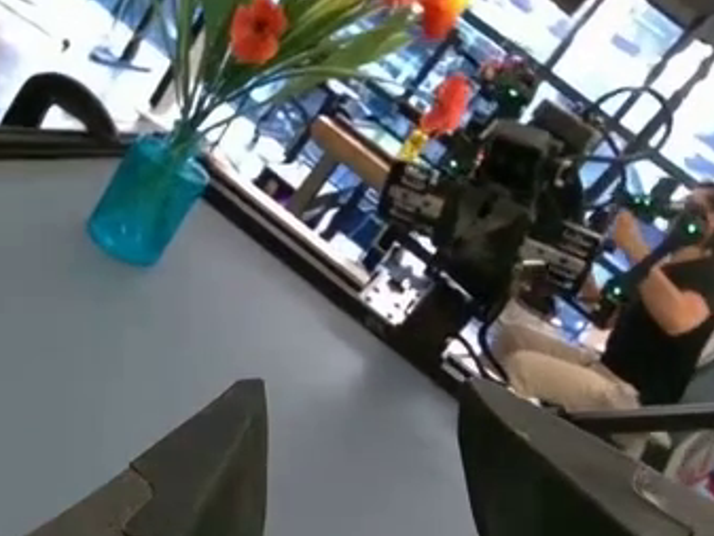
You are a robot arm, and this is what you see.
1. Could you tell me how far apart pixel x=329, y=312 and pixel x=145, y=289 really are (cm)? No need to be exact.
25 cm
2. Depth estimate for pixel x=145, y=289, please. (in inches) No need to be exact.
Around 20 in.
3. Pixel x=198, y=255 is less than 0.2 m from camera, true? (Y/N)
N
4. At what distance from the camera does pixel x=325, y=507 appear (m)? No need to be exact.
Looks like 0.42 m.
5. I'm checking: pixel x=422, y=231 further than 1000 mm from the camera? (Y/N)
N
